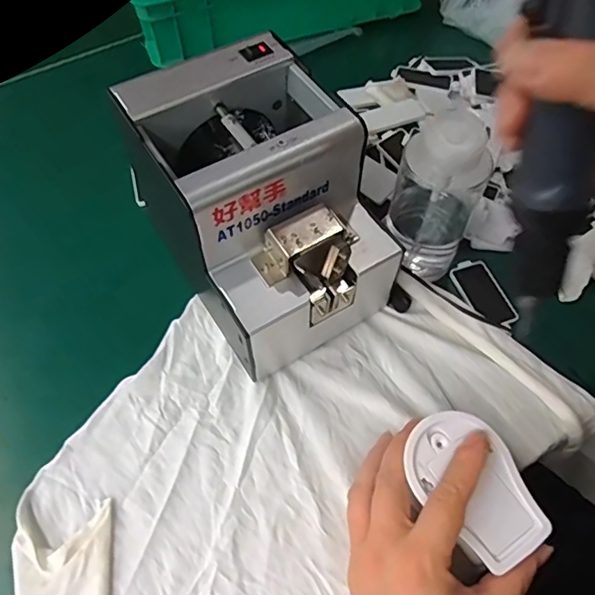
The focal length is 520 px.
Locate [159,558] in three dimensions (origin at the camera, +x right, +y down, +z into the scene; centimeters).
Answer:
(-8.7, 16.5, 32.8)

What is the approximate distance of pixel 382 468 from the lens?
1.032 feet

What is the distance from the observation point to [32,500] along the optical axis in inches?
13.45

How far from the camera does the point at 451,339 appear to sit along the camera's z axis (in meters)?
0.40

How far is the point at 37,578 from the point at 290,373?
206 millimetres

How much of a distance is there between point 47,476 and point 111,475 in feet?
0.14

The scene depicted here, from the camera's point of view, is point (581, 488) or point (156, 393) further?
point (581, 488)

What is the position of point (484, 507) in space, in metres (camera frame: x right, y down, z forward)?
(0.109, 0.122, 0.302)

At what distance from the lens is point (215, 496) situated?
0.35m

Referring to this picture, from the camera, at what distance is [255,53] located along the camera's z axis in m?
0.36

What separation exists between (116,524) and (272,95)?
315 mm

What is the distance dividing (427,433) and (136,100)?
280 mm

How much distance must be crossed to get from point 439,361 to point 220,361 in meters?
0.17

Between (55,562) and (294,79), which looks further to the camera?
(294,79)

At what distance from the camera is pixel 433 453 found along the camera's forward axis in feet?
1.03

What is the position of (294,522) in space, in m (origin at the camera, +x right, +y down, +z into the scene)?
(-0.002, 0.146, 0.337)

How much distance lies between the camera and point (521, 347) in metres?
0.39

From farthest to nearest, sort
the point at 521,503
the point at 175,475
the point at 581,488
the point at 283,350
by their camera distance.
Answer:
the point at 581,488 → the point at 283,350 → the point at 175,475 → the point at 521,503

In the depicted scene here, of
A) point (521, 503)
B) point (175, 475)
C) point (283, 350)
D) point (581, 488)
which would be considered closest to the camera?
point (521, 503)

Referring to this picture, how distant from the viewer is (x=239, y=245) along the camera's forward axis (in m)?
0.35

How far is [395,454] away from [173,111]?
0.870 feet

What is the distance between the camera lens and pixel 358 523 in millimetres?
306

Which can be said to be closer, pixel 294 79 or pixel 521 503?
pixel 521 503
